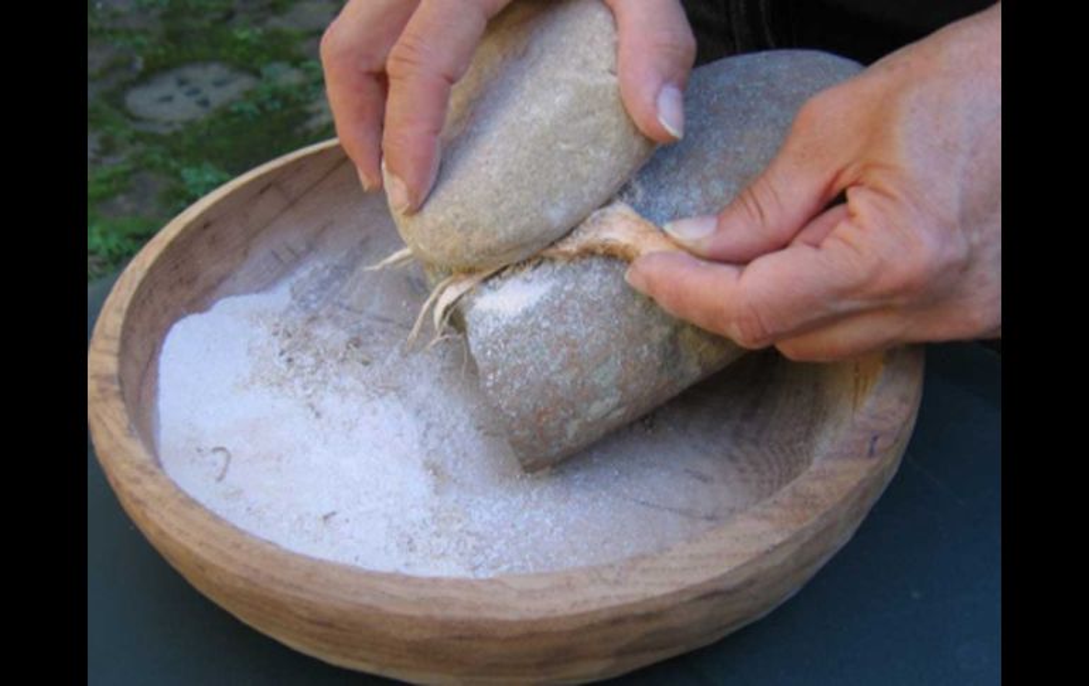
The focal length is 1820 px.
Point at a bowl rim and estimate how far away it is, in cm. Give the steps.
Position in the image: (495, 591)
Endpoints: (99, 461), (852, 529)
Span in pixels = √((852 - 99)² + (529 - 461)²) = 756 px
Physical span ≈ 22.5 cm
Distance = focal length · physical span / span in pixels = 1820 · 22.5 / 756 = 54.2 cm
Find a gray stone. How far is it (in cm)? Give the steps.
Position in the image: (587, 303)
Endpoints: (511, 444), (796, 51)
Span in pixels = √((796 - 511)² + (444 - 51)²) = 485 px
Physical span ≈ 16.6 cm
Distance = focal length · physical span / span in pixels = 1820 · 16.6 / 485 = 62.3 cm
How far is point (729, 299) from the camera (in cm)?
57.7
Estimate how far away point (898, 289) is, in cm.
56.2
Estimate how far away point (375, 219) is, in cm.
75.3
